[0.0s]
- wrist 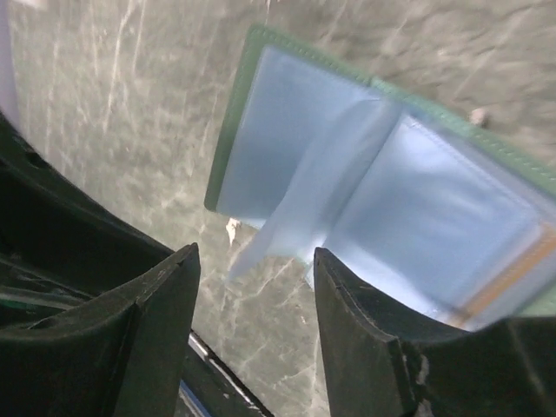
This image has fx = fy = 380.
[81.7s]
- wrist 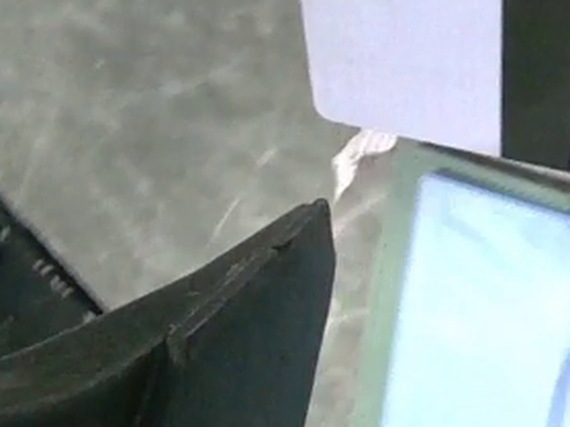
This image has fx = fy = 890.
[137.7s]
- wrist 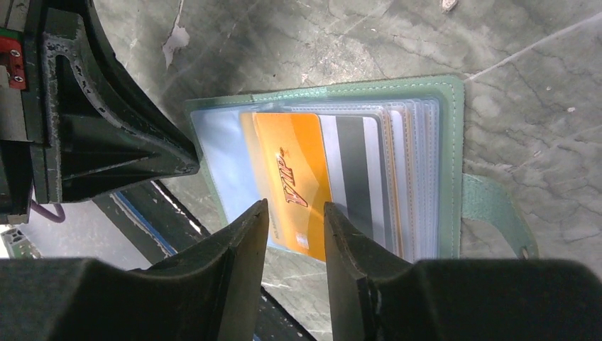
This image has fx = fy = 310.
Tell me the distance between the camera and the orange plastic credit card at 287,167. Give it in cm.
17.6 cm.

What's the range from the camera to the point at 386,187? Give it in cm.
15.0 cm.

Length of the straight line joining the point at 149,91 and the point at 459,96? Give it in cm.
20.1 cm.

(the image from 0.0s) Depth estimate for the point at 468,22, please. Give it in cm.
13.3 cm.

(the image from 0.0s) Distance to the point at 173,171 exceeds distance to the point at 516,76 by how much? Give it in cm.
16.0 cm.

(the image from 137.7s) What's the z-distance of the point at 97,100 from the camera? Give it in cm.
12.3 cm.

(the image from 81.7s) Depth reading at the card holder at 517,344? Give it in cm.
23.4 cm.

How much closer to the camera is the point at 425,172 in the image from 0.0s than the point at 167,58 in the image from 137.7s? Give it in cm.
4.0 cm.

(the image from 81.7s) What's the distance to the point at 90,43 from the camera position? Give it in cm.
36.5 cm.

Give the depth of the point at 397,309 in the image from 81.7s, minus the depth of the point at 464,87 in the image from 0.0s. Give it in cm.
13.3 cm.

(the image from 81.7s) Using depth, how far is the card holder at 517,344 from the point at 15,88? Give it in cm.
25.5 cm.

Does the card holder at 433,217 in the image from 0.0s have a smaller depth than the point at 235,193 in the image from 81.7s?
Yes.

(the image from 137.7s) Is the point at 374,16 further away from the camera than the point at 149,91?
No.

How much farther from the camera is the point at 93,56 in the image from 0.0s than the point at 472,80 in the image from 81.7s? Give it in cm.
20.1 cm.

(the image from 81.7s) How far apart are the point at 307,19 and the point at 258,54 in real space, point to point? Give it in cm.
15.3 cm.

